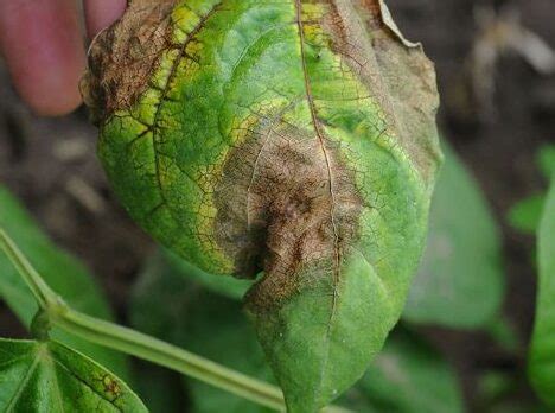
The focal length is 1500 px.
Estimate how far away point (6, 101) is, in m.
0.446
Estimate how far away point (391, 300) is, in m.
0.261
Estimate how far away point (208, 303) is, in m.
0.383
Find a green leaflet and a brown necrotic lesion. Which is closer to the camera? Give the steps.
Green leaflet: at (458, 255), depth ≈ 40.0 cm
Brown necrotic lesion: at (286, 208), depth ≈ 26.1 cm
Depths: 26.1 < 40.0
Closer to the camera: brown necrotic lesion
